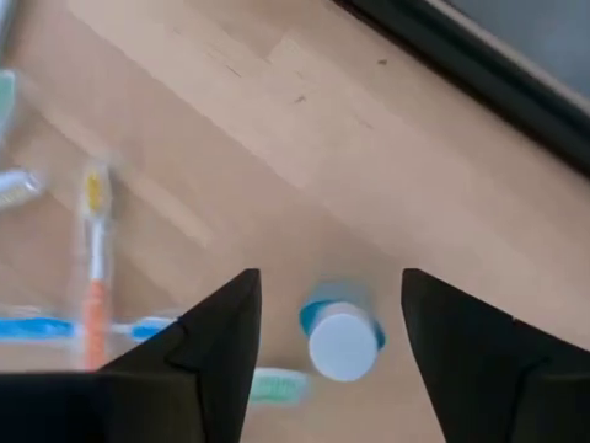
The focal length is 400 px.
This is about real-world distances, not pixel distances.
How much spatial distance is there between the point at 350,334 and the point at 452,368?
0.055 meters

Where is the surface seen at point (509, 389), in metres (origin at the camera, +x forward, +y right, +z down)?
(0.062, 0.034, 0.026)

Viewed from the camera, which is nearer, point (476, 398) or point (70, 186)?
point (476, 398)

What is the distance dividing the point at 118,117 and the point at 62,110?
0.118 ft

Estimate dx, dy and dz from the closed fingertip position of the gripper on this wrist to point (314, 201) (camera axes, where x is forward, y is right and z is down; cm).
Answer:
(11.6, -0.1, -2.9)

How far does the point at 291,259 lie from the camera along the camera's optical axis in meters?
0.224

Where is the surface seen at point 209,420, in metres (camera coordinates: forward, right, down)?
(0.063, -0.013, 0.031)

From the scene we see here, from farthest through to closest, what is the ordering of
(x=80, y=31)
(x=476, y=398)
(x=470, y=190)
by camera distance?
(x=80, y=31) → (x=470, y=190) → (x=476, y=398)

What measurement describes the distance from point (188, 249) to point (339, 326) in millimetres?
123

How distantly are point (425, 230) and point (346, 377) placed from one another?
0.373 ft

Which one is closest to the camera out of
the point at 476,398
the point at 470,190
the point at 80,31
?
the point at 476,398

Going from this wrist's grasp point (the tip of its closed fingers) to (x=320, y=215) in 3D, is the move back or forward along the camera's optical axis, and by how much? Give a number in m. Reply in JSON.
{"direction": "forward", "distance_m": 0.115}

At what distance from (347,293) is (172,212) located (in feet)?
0.359

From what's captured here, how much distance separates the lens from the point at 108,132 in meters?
0.236

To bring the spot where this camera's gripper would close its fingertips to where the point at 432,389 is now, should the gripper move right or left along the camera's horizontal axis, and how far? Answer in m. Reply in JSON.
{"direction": "right", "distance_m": 0.019}

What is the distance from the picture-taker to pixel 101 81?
0.238 m

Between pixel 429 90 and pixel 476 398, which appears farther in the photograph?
pixel 429 90

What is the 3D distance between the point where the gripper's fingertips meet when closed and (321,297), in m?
0.112

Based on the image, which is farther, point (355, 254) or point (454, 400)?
point (355, 254)

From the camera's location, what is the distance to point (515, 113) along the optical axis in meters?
0.215

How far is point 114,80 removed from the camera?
0.238m

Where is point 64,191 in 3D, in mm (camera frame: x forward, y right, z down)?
(235, -136, -18)

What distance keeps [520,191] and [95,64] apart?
25.8 centimetres

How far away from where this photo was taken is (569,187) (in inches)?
8.47

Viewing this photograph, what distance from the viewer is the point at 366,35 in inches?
9.01

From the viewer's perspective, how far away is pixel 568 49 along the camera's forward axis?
0.702 feet

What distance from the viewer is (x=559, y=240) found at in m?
0.214
